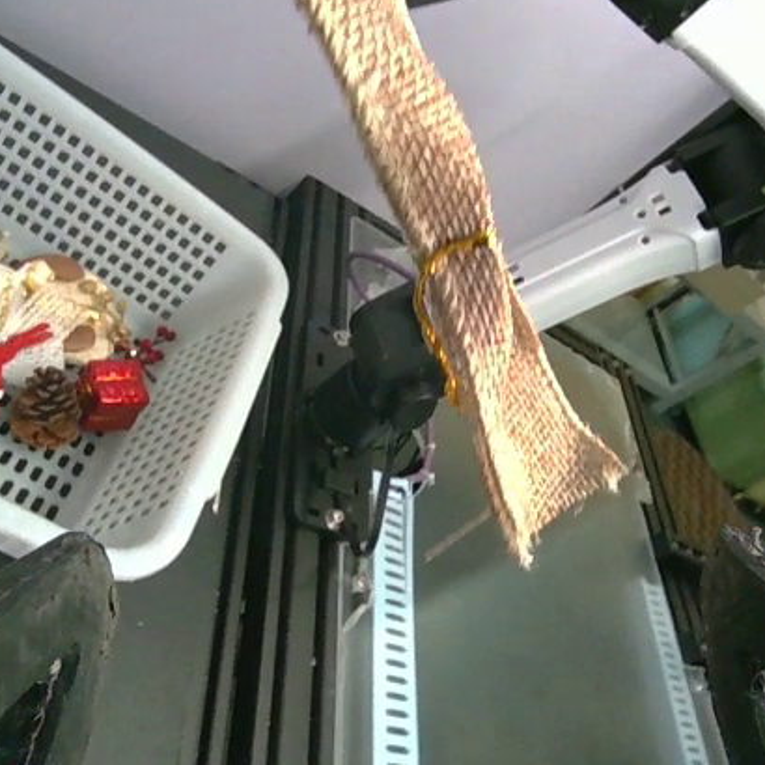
[request] If I flick the pinecone sideways toward whichever left-or-right border of the image is closest, does it go right or left?
[reply] Left.
[request] From the wrist camera's view, if the gripper slides left, is it moving away from or toward the pinecone?
[reply] Toward.
